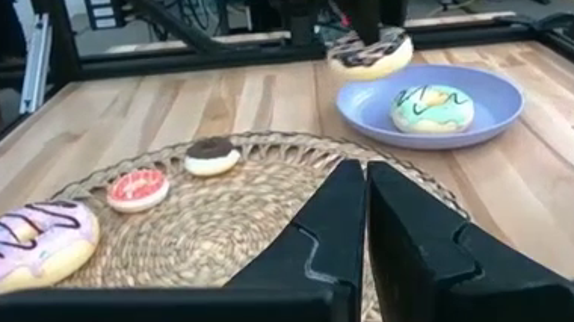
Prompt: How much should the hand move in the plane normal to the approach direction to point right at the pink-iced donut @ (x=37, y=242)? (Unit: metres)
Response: 0.205 metres to the left, then 0.148 metres down

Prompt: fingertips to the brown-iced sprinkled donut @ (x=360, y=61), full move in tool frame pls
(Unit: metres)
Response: 0.021 metres to the right, then 0.068 metres down, then 0.344 metres forward

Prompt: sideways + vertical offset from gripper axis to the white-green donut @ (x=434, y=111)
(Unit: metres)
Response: 0.095 metres to the right, then 0.120 metres down

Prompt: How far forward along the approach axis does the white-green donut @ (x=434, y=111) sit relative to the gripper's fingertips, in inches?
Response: 13.8 inches

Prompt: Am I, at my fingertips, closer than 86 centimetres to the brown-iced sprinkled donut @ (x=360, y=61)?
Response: Yes

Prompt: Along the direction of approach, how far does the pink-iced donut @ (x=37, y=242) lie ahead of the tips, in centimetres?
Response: 17.8 centimetres

